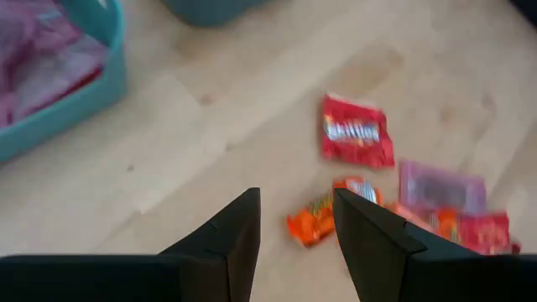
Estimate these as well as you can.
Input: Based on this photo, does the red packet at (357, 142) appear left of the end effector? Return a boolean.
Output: false
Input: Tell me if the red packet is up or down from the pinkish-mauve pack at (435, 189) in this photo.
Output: up
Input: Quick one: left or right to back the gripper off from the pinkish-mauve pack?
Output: left
